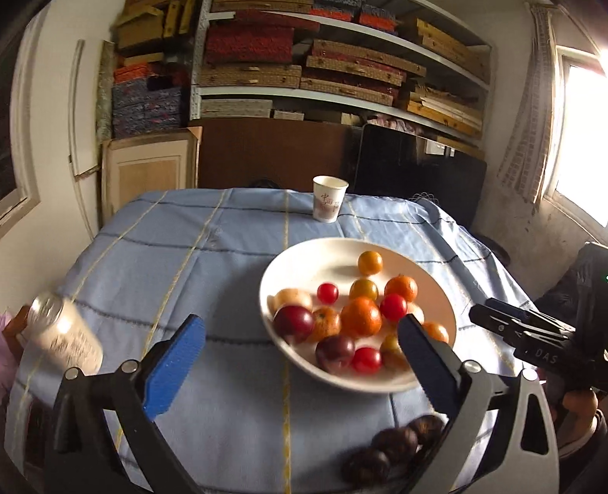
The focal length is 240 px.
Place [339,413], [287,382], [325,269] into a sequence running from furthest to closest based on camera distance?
[325,269] → [287,382] → [339,413]

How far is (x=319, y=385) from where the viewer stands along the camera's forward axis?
0.206 meters

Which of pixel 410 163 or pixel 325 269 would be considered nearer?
pixel 325 269

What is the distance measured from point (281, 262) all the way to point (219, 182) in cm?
105.4

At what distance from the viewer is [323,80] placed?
1042 mm

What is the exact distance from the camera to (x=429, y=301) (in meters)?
0.302

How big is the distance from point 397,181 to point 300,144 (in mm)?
574

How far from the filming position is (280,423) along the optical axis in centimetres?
16.8

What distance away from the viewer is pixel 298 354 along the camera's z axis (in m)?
0.216

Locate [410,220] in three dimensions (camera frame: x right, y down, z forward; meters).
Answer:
(0.279, -0.071, 0.575)

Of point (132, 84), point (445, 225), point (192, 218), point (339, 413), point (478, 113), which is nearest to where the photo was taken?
point (339, 413)

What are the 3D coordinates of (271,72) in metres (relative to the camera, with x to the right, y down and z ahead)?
(-0.159, -0.888, 0.960)

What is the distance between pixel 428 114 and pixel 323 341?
1.427m

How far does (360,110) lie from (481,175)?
925 millimetres

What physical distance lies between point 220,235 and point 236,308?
174 mm

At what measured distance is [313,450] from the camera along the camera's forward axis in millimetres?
148

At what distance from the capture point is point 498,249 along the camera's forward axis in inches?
46.51

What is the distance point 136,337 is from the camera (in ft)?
0.685

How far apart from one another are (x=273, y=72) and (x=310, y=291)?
1.161 m

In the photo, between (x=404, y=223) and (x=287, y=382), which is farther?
(x=404, y=223)

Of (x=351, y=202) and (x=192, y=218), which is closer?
(x=192, y=218)

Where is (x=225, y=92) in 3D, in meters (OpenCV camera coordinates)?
(-0.407, -0.809, 0.999)

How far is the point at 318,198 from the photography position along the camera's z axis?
1.552ft
